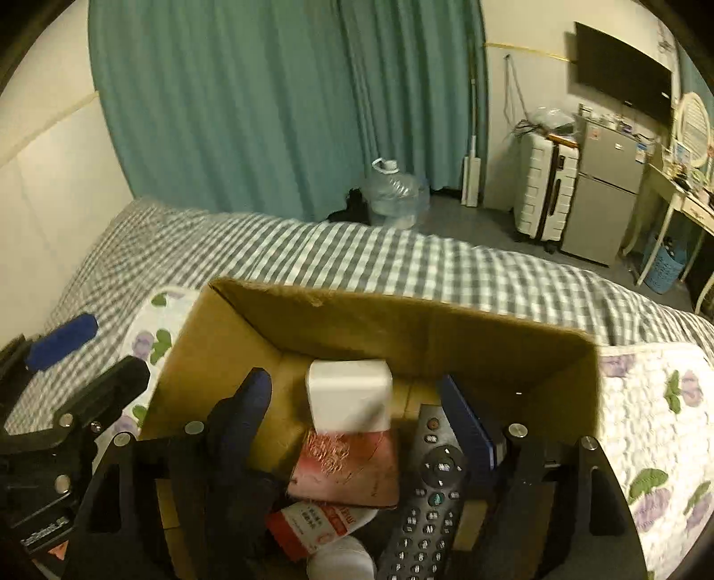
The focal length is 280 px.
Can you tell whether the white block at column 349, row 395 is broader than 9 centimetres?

no

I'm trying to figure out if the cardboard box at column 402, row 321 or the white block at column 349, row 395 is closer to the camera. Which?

the cardboard box

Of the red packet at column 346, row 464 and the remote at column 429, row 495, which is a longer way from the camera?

the red packet

